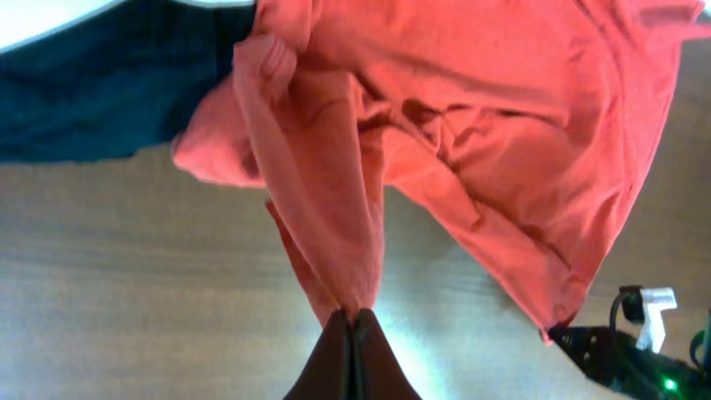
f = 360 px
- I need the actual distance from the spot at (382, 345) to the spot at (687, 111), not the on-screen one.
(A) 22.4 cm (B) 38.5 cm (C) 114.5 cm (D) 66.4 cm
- D
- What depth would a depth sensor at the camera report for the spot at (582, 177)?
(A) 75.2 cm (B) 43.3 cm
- B
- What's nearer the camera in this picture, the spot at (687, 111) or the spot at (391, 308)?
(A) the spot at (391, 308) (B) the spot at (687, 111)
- A
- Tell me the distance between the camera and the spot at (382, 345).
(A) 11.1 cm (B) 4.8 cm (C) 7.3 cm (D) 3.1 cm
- C
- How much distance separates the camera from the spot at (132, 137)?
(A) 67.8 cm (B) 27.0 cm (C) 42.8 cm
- B
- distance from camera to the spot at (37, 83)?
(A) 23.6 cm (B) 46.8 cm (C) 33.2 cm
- A
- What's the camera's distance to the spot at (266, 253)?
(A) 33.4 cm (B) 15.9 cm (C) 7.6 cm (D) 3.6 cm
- A
